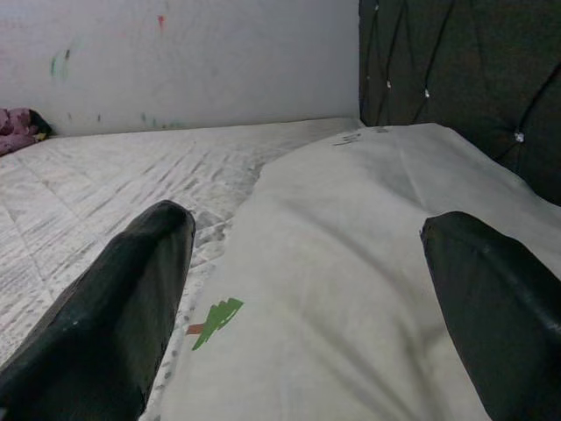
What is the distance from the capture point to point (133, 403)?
6.7cm

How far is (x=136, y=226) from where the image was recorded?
0.263 feet

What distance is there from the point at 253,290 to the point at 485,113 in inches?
14.85

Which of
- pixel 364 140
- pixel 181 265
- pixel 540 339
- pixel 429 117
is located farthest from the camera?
pixel 429 117

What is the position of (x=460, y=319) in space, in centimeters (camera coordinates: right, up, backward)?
(4.2, -2.6, -8.4)

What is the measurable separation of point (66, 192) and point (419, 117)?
2.640 ft

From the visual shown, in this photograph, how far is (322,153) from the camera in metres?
0.393

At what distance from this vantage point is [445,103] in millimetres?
557

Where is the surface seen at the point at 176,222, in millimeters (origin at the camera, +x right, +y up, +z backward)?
(-25, -4, -87)

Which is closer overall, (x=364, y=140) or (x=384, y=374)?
(x=384, y=374)

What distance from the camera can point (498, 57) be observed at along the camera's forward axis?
1.341ft

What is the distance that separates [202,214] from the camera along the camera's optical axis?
692 millimetres

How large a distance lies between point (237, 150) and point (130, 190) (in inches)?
14.44

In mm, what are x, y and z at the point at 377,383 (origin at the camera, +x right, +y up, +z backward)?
(44, -80, -162)

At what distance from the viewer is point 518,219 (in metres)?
0.241

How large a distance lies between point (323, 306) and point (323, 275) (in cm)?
2.4

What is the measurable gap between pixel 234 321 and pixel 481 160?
11.67 inches

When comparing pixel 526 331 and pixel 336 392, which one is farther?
pixel 336 392

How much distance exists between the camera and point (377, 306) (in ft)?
0.629

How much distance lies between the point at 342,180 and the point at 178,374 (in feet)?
0.673

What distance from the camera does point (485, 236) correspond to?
0.261 ft

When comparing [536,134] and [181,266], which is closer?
[181,266]

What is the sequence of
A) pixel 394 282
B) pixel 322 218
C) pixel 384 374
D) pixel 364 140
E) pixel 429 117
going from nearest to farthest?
1. pixel 384 374
2. pixel 394 282
3. pixel 322 218
4. pixel 364 140
5. pixel 429 117
